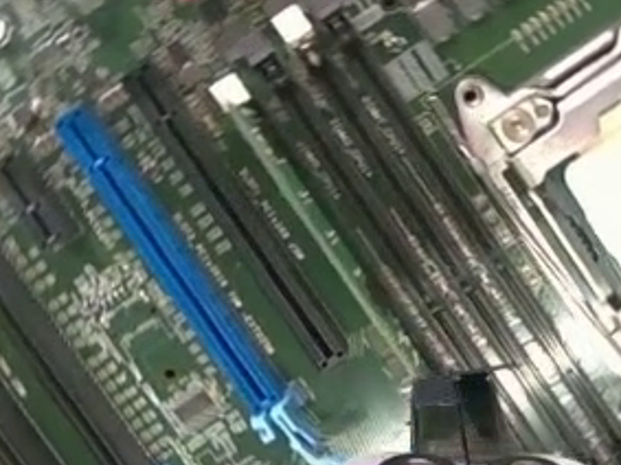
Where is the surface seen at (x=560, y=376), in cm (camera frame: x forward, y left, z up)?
(22.9, -6.7, -3.8)

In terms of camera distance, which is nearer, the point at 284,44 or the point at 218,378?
the point at 284,44

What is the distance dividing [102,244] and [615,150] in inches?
5.36

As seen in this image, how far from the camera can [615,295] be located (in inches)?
8.86

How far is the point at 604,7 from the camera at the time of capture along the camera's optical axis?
0.215 metres

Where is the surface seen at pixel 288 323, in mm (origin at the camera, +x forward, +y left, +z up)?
(225, 5, -23)

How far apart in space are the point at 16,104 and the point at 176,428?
3.76 inches

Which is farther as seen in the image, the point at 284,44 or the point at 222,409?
the point at 222,409

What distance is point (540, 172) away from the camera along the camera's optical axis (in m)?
0.217

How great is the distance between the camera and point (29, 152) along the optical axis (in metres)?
0.234

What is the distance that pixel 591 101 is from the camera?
0.214 m

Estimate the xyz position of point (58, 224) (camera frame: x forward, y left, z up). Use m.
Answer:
(0.226, 0.062, 0.003)

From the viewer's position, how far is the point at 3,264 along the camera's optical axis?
23.7cm

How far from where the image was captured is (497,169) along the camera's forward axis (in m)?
0.223

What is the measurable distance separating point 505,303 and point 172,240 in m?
0.088

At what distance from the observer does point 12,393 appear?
0.805ft

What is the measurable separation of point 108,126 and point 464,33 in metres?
0.096

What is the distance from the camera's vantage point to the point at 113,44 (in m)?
0.228

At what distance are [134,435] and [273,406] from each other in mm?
43

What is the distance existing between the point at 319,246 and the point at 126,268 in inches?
2.01
